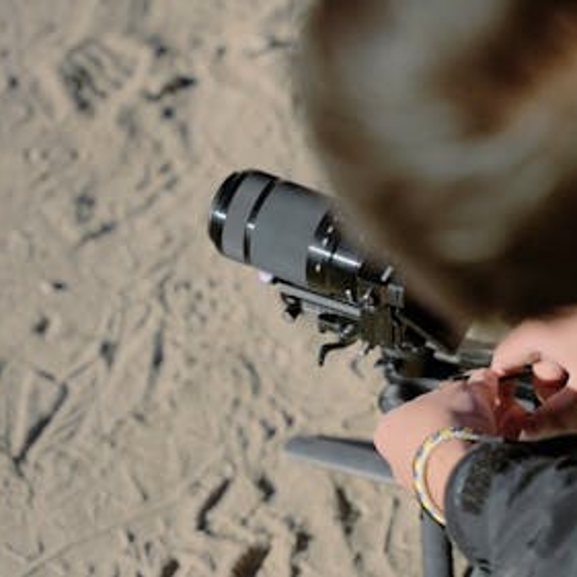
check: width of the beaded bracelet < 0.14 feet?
no
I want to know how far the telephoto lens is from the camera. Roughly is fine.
4 feet
